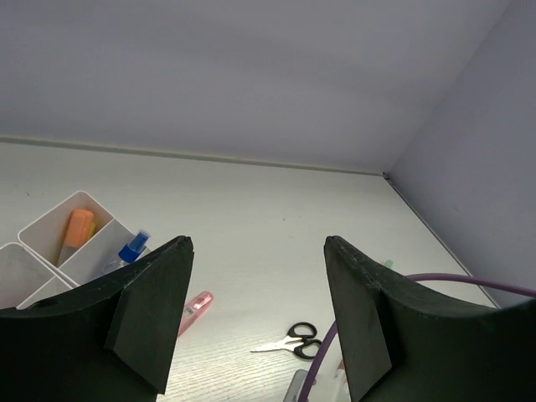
Query: Taking the top-left corner as the origin, which would have the maximum y pixel coordinate, the black-handled scissors @ (295,342) or the small blue-capped bottle @ (135,247)?
Result: The black-handled scissors
Query: From the viewpoint of someone looking back toward the camera, is the black-handled scissors @ (295,342) right of the small blue-capped bottle @ (135,247)?
Result: No
Query: Measuring how far the black-handled scissors @ (295,342) is from the pink marker @ (196,307), with the tape's end hooked on the pink marker @ (196,307), which way does the tape run across the photo: right or left?
Result: Right
Query: Sorting the image centre and the small blue-capped bottle @ (135,247) by x descending, which comes first, the object or the centre?
Result: The centre
